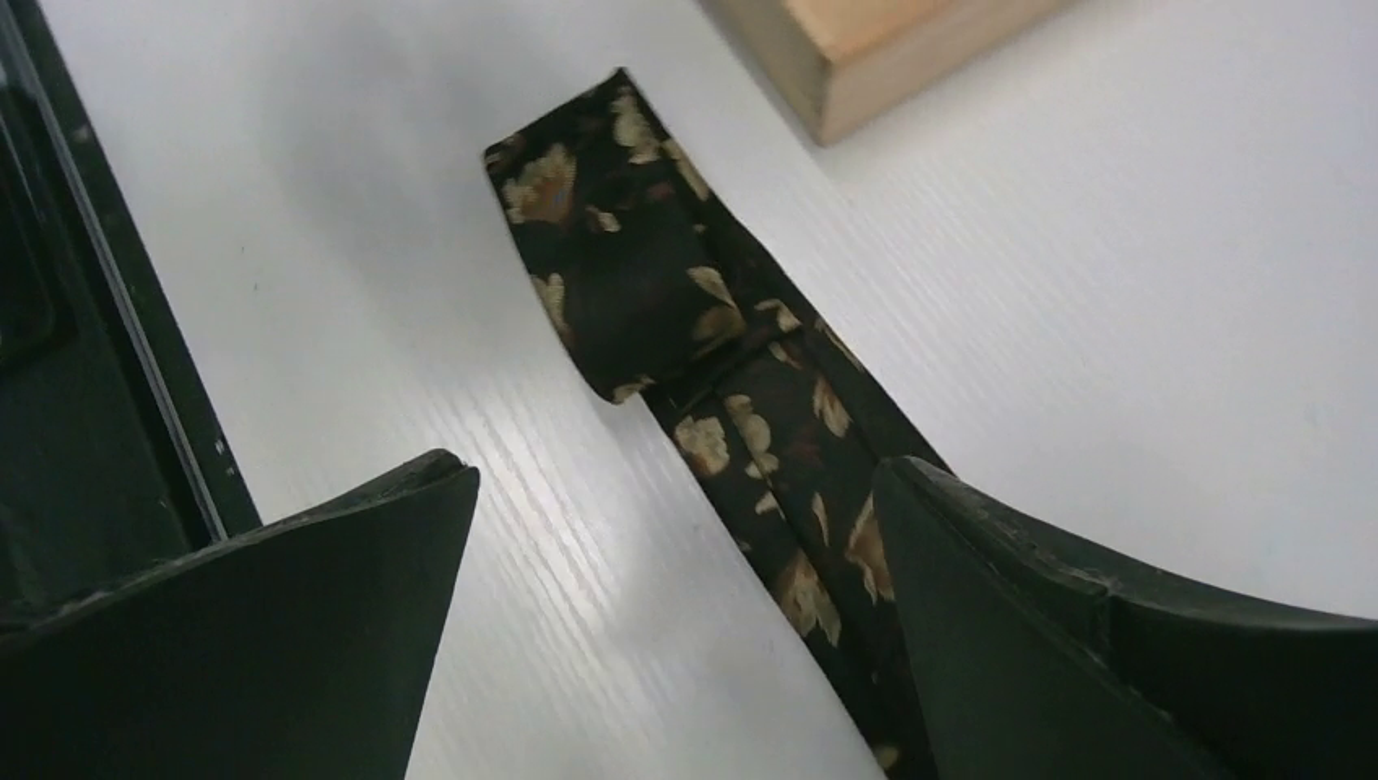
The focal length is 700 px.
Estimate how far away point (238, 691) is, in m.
0.072
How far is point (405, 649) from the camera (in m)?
0.116
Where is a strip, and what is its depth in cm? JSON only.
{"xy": [686, 324], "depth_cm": 19.8}
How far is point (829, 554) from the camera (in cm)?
21.7
